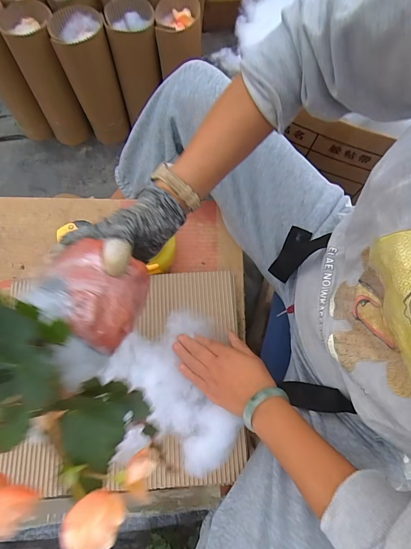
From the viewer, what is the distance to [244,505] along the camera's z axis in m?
0.337

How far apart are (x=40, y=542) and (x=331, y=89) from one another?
34.54 inches

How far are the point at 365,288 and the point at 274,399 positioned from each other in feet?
0.551

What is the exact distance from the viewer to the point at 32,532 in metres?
0.589

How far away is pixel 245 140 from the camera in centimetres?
31.8

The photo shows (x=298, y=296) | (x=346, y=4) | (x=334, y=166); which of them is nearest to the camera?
(x=346, y=4)

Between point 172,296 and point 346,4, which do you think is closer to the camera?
point 346,4

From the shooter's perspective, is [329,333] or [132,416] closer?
[132,416]

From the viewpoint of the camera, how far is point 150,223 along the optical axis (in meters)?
0.312

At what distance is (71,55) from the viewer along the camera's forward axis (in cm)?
60.1

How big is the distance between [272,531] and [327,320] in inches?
8.20

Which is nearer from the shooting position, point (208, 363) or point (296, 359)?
point (208, 363)

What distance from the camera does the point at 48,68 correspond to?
2.044 feet

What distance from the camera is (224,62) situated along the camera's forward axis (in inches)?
21.41

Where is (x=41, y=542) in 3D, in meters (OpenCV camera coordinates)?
(-0.324, 0.532, 0.603)

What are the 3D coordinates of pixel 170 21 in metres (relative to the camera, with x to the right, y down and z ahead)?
(-0.068, -0.484, 0.624)

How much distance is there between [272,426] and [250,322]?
405mm

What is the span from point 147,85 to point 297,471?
76.8cm

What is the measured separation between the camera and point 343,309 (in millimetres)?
315

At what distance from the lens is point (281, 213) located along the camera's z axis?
1.544 ft

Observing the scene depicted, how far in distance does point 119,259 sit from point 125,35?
0.540 m

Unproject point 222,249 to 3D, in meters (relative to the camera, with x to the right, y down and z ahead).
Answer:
(0.029, -0.042, 0.554)

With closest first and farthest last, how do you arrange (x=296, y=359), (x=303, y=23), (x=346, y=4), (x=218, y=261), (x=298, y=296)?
(x=346, y=4)
(x=303, y=23)
(x=298, y=296)
(x=296, y=359)
(x=218, y=261)
